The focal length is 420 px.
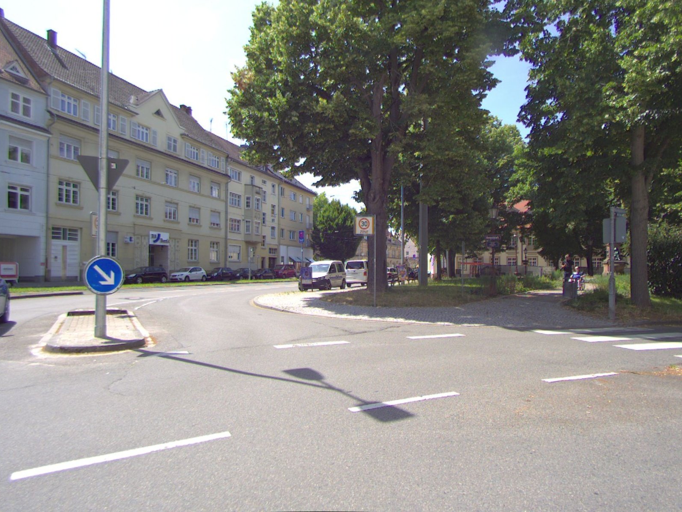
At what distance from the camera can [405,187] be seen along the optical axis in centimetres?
2594

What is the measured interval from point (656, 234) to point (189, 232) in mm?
40249

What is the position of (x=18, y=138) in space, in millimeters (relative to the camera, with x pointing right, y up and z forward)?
(-22812, 8006, 28808)

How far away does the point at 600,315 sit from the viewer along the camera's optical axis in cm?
1308

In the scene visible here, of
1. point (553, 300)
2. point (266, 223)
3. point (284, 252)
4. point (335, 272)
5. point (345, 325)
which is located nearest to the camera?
point (345, 325)

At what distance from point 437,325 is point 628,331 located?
4.64 meters

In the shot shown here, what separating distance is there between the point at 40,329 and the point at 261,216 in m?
52.7

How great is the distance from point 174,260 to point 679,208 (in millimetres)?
40275

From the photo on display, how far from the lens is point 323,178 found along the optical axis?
19.4 meters

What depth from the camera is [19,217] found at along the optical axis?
2874cm

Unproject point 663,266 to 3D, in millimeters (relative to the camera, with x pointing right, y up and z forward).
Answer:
(14081, -451, 18932)

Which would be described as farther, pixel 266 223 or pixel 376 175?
pixel 266 223

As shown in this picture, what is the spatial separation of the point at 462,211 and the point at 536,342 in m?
17.1

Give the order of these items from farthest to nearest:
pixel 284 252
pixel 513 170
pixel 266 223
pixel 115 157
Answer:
pixel 284 252, pixel 266 223, pixel 513 170, pixel 115 157

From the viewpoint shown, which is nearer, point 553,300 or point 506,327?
point 506,327

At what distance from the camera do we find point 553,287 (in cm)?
2119

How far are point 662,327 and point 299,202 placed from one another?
62728 millimetres

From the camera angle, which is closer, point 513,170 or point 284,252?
point 513,170

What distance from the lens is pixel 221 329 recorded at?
8638mm

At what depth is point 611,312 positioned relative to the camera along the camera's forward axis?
13585 mm

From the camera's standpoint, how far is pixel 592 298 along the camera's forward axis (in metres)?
16.5

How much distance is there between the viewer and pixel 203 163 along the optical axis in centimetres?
4630

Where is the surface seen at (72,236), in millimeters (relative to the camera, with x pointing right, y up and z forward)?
(-21514, 1532, 32717)
